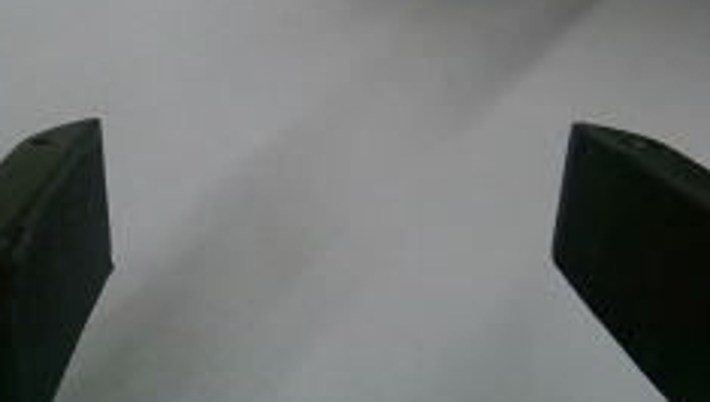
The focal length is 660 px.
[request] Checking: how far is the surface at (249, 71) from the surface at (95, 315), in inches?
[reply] 3.1 inches
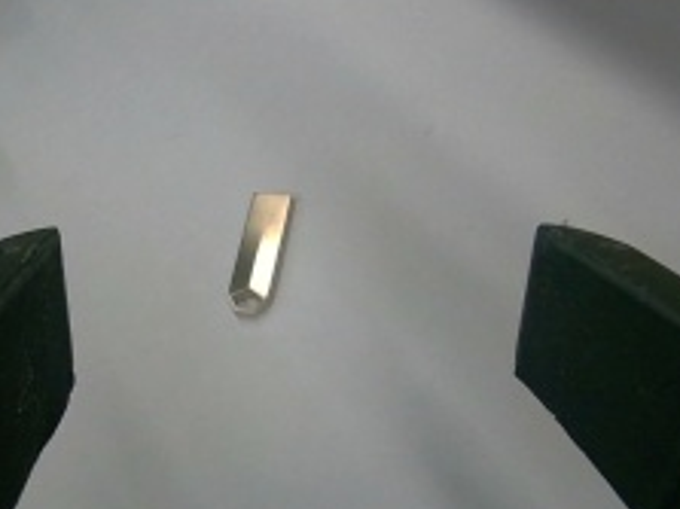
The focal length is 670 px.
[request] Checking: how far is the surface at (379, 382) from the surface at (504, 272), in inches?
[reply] 1.7 inches
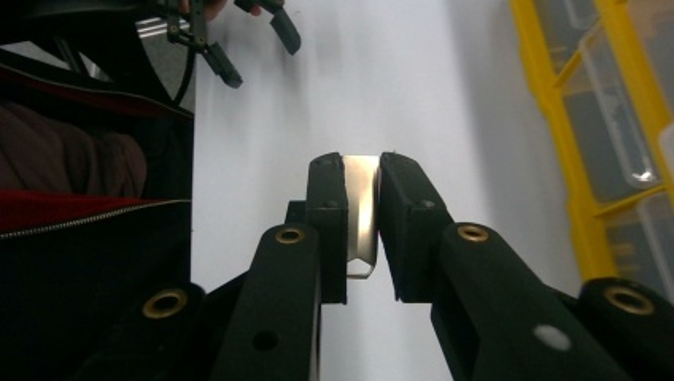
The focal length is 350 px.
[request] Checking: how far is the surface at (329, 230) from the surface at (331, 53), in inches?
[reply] 14.1 inches
